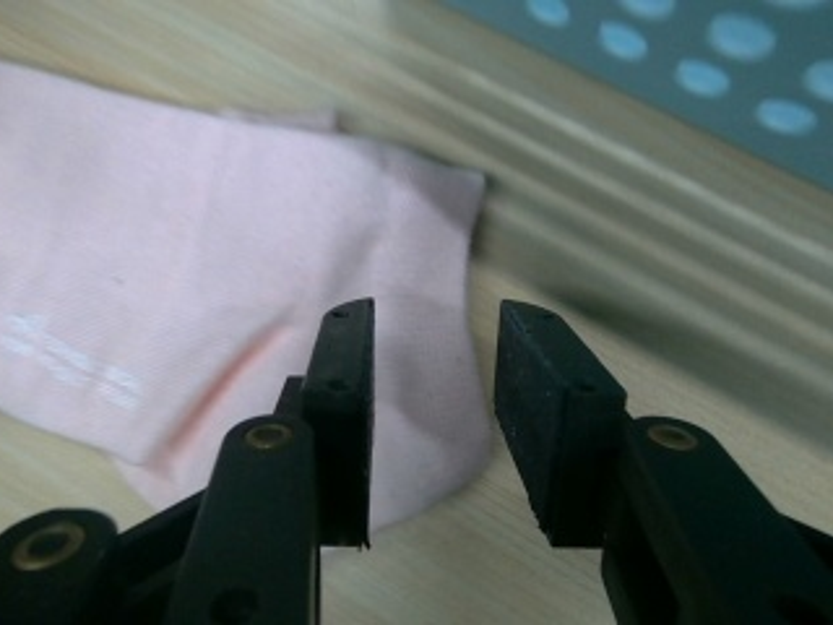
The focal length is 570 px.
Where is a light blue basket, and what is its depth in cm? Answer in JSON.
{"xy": [803, 76], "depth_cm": 8.2}
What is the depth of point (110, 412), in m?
0.142
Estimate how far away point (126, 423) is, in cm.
14.1
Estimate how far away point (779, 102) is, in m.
0.092
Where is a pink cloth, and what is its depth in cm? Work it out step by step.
Location: (105, 243)
Endpoints: (119, 461), (193, 112)
Size in pixels = sqrt((193 - 119)^2 + (461 - 112)^2) = 357 px
Actual size: about 8.9 cm
Distance = focal length * actual size / size in pixels = 570 * 8.9 / 357 = 14.2 cm
